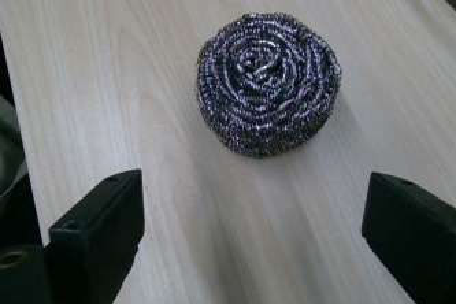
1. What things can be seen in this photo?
Metal scrubber, tabletop, black gripper fingers
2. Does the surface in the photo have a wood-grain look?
Yes, the surface has a light wood-grain look.
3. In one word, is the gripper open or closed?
Open
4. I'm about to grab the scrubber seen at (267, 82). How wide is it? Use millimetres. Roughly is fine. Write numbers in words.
Fifty-six millimetres.
